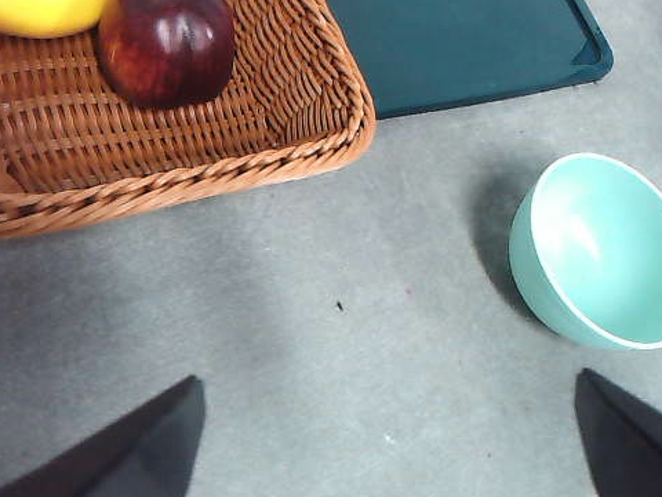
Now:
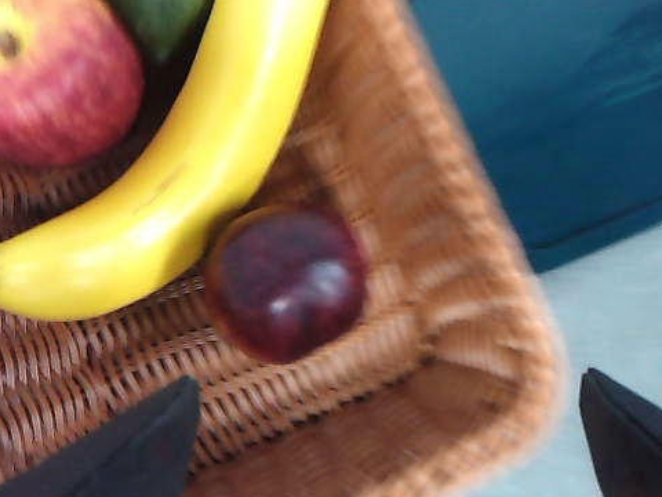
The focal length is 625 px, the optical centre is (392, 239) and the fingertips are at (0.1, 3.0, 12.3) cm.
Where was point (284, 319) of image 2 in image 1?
[170, 38]
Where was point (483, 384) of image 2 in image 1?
[317, 133]
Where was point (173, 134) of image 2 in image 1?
out of view
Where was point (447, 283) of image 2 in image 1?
[294, 77]
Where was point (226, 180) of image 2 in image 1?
out of view
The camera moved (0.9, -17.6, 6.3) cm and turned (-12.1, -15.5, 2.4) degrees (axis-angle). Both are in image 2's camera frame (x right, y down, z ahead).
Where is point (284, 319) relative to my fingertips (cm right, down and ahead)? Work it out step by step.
In image 1: (170, 38)
Lens distortion: small
With the camera's turn undone = (170, 38) rotated by (12.1, 15.5, -2.4) degrees = (325, -97)
Parallax in y = -97 − 319 = -416 px
Pixels from centre = -97 − 239 = -336 px
Depth = (focal length × move down − pixels from centre × move ahead) ÷ parallax = (625 × (-17.6) − (-336) × 6.3) ÷ (-416) = (-11000 − (-2116.8)) ÷ (-416) = -8883.2 ÷ (-416) = 21.4 cm
Right of the camera = (x − centre x) × depth ÷ focal length = (284 − 392) × 21.4 ÷ 625 = -3.7 cm
Down from the camera = (y − centre y) × depth ÷ focal length = (319 − 239) × 21.4 ÷ 625 = 2.7 cm
From the fingertips = (right, down, depth) − fingertips = (-3.7, 2.7, 21.4) − (0.1, 3.0, 12.3) = (-3.8, -0.3, 9.1) cm
Between the fingers? no
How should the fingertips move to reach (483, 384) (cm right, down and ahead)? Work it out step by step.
In image 1: (317, 133)
Lens distortion: small
With the camera's turn undone = (317, 133) rotated by (12.1, 15.5, -2.4) degrees = (481, -12)
Parallax in y = -12 − 384 = -396 px
Pixels from centre = -12 − 239 = -251 px
Depth = (focal length × move down − pixels from centre × move ahead) ÷ parallax = (625 × (-17.6) − (-251) × 6.3) ÷ (-396) = (-11000 − (-1581.3)) ÷ (-396) = -9418.7 ÷ (-396) = 23.8 cm
Right of the camera = (x − centre x) × depth ÷ focal length = (483 − 392) × 23.8 ÷ 625 = 3.5 cm
Down from the camera = (y − centre y) × depth ÷ focal length = (384 − 239) × 23.8 ÷ 625 = 5.5 cm
From the fingertips = (right, down, depth) − fingertips = (3.5, 5.5, 23.8) − (0.1, 3.0, 12.3) = (3.4, 2.5, 11.5) cm
Between the fingers? no
